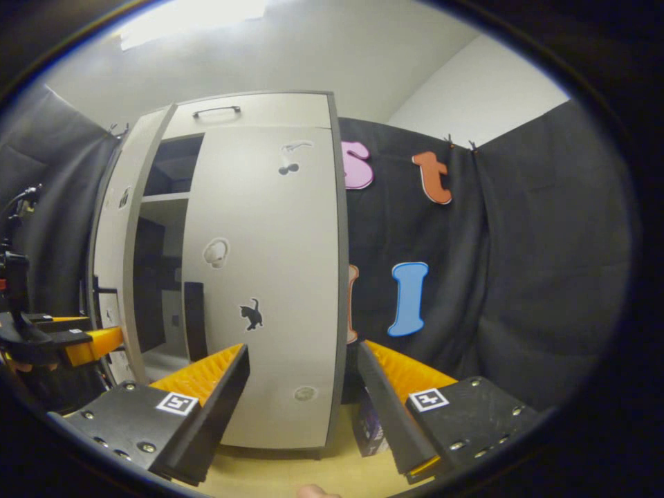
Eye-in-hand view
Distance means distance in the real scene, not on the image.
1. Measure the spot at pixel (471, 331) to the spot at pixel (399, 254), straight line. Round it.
51 centimetres
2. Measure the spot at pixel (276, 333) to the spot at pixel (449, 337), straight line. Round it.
73 centimetres
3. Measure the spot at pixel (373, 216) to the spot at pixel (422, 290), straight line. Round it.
35 centimetres
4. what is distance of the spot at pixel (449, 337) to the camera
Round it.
73 centimetres
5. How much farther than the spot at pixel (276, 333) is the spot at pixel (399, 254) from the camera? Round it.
39 centimetres
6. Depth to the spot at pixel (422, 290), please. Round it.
74 centimetres
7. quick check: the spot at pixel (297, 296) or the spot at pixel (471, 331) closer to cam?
the spot at pixel (297, 296)
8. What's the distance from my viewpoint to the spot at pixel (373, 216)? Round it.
73 centimetres
